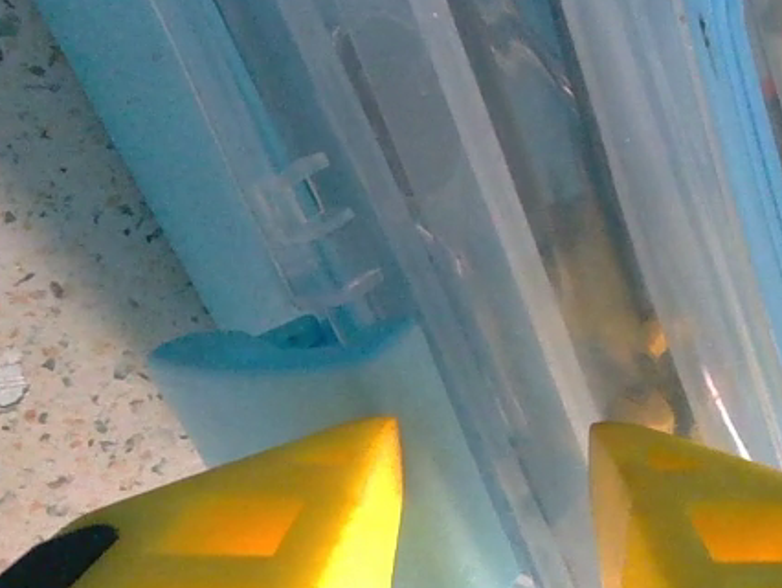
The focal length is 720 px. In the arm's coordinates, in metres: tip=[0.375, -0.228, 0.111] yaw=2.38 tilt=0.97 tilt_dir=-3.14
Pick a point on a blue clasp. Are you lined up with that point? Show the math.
Blue clasp: at (267, 353)
Going straight down, the gripper lands at: (451, 448)
Offset right in the image ≈ -0.018 m
Offset up in the image ≈ 0.013 m
Image right, in the arm's axes = (cos(yaw), sin(yaw)) = (cos(2.38), sin(2.38)) = (-0.724, 0.690)
Image up, in the arm's axes = (-sin(yaw), cos(yaw)) = (-0.690, -0.724)
Move = offset right × image right + offset up × image up = -0.018 × (-0.724, 0.690) + 0.013 × (-0.690, -0.724) = (0.004, -0.022) m
New position = tip + move = (0.375, -0.228) + (0.004, -0.022) = (0.379, -0.250) m
Length of the move = √(0.004² + (-0.022)²) = 0.022 m
Lined up (within 0.02 m)? 0.022 ≥ 0.02, so no
